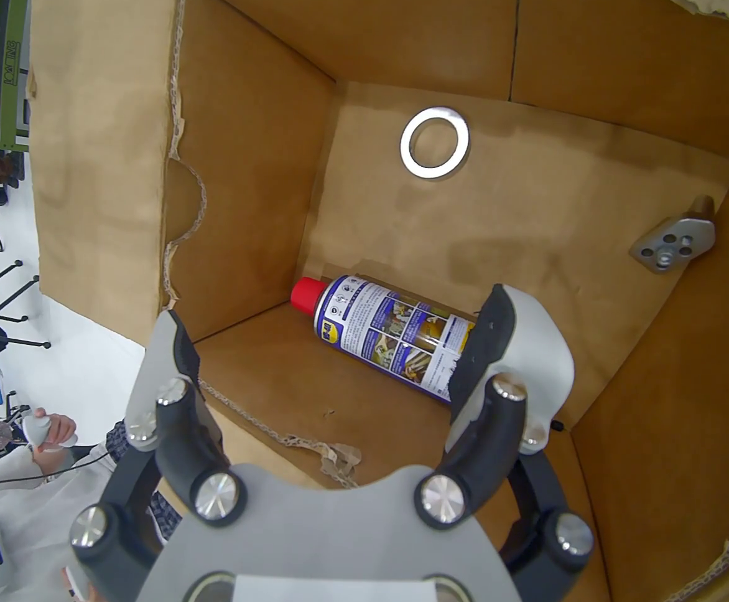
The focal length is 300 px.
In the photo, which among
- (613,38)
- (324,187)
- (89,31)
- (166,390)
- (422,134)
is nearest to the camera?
(166,390)

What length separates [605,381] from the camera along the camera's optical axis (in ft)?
0.791

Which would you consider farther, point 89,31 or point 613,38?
point 89,31

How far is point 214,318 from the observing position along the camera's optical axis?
0.232 m

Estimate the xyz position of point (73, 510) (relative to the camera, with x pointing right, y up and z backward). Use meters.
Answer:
(-0.718, -0.524, -0.631)

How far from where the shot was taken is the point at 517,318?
8.7cm

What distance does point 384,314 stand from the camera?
0.232m

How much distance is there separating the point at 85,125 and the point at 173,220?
0.257 feet

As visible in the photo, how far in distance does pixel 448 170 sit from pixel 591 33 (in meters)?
0.122

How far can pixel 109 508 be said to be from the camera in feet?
0.201

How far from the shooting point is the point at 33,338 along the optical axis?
2.159 metres

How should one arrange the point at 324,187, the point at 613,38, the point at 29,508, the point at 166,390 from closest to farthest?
the point at 166,390 < the point at 613,38 < the point at 324,187 < the point at 29,508

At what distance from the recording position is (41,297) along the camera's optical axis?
6.426 ft

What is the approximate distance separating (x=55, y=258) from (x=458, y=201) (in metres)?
0.316

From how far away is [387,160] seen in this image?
24.9 cm

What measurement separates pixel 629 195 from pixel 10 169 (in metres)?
3.163

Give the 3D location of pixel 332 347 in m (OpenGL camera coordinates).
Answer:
(-0.032, -0.042, -0.269)

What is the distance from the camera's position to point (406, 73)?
0.198m

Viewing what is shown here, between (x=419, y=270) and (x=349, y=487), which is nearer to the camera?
(x=349, y=487)

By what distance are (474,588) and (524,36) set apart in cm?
19.0

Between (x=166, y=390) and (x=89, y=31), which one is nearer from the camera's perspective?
(x=166, y=390)

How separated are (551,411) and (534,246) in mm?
179

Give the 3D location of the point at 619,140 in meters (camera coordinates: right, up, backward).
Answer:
(0.169, 0.106, -0.192)
